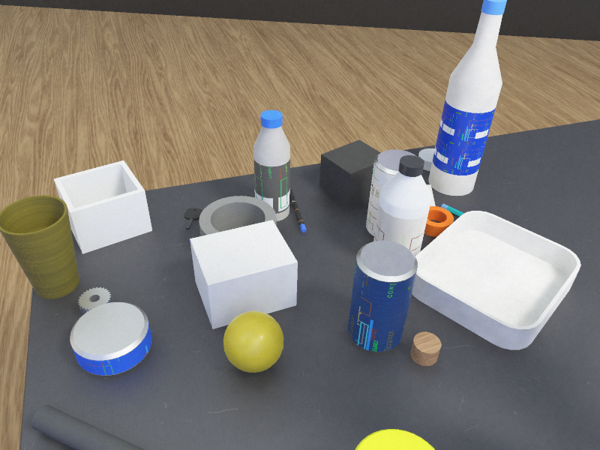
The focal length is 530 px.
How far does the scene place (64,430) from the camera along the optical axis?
1.674 feet

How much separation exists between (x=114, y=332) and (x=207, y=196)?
1.057ft

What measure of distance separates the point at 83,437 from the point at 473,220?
584mm

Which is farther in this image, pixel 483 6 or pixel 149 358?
pixel 483 6

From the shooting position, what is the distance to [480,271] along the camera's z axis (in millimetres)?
732

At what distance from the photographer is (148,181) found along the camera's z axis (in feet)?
7.19

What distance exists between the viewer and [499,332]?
0.62 metres

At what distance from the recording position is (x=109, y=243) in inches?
29.88

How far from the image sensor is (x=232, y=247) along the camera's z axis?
0.65 meters

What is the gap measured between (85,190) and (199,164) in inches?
60.25

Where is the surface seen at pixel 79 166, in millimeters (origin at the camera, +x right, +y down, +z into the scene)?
(-943, -251, 2268)

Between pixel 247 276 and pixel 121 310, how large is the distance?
0.498 feet

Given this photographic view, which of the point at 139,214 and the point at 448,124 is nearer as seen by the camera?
the point at 139,214

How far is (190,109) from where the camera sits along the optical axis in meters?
2.71

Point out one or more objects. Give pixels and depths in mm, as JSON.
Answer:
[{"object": "pen", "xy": [297, 211], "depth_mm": 820}, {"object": "ball", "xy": [253, 341], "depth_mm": 556}, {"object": "bottle", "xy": [469, 109], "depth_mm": 785}]

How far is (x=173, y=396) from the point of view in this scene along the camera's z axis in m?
0.57

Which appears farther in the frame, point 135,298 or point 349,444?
point 135,298

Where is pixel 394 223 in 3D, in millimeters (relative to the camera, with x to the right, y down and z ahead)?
(121, -1, 677)
